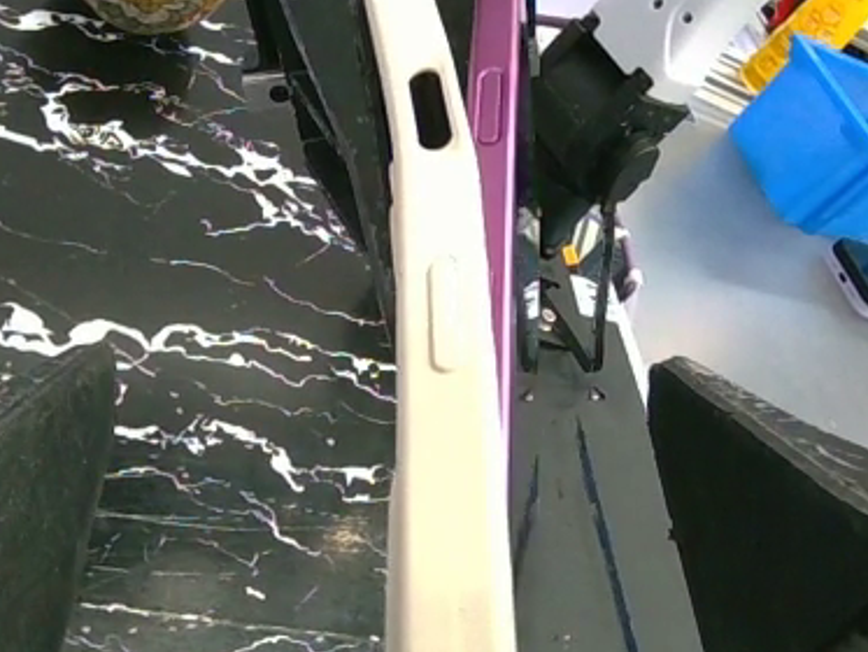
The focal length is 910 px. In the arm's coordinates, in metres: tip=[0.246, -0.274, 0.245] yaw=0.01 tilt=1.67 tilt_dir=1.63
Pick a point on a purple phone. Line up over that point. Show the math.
Purple phone: pixel (494, 78)
Where the gripper would land: (385, 379)
Gap right in the image ≈ -0.002 m
Gap up in the image ≈ 0.031 m
Image right, in the arm's axes = (cos(yaw), sin(yaw)) = (cos(0.01), sin(0.01)) = (1.000, 0.010)
Image up, in the arm's axes = (-sin(yaw), cos(yaw)) = (-0.010, 1.000)
Move = gap right * image right + gap up * image up = -0.002 * (1.000, 0.010) + 0.031 * (-0.010, 1.000) = (-0.002, 0.031) m
New position = tip + move = (0.246, -0.274) + (-0.002, 0.031) = (0.244, -0.243) m
Distance to move = sqrt((-0.002)^2 + 0.031^2) = 0.031 m
Lined up before the move (within 0.02 m)? 0.031 >= 0.02, so no
